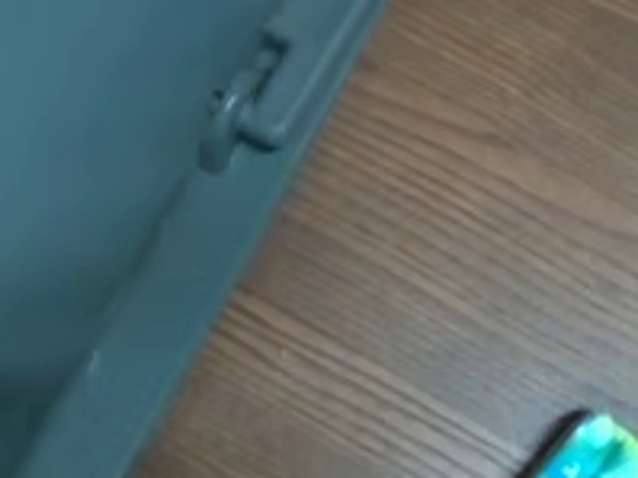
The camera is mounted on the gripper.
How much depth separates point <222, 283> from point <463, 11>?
From the viewpoint, point <463, 11> is farther than point <222, 283> by approximately 11.9 inches.
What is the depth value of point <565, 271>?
The depth of point <565, 271> is 18.5 inches.
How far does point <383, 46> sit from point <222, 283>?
The distance from point <222, 283> to point <383, 46> is 12.5 inches.
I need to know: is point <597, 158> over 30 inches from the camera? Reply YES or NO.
NO.
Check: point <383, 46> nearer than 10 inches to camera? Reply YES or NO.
NO.
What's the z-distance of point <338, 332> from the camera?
Point <338, 332> lies at roughly 18.4 inches from the camera.
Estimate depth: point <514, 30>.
The range from the camera to point <514, 30> is 19.6 inches.
